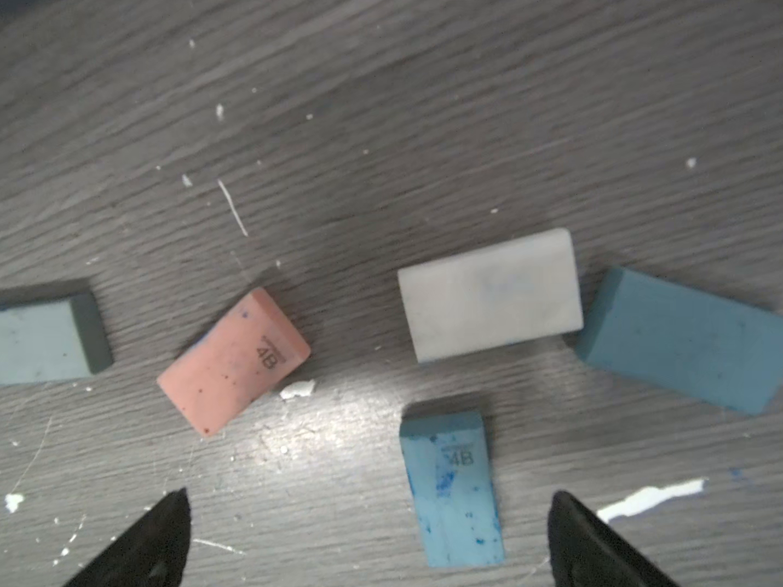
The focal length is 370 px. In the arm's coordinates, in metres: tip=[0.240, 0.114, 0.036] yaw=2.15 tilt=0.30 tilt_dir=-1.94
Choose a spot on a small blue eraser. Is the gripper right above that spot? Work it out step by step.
Small blue eraser: pixel (454, 491)
Going straight down, the gripper lands at: (393, 446)
Error right in the picture: about 0.019 m
Error up in the picture: about -0.007 m
Picture right, in the arm's axes = (cos(yaw), sin(yaw)) = (cos(2.15), sin(2.15)) = (-0.547, 0.837)
Picture up, in the arm's axes = (-sin(yaw), cos(yaw)) = (-0.837, -0.547)
Move = error right * picture right + error up * picture up = 0.019 * (-0.547, 0.837) + (-0.007) * (-0.837, -0.547) = (-0.005, 0.020) m
Goal = tip + move = (0.240, 0.114) + (-0.005, 0.020) = (0.235, 0.134) m
Length of the move = sqrt((-0.005)^2 + 0.020^2) = 0.021 m
Lined up (within 0.02 m)? 0.021 >= 0.02, so no
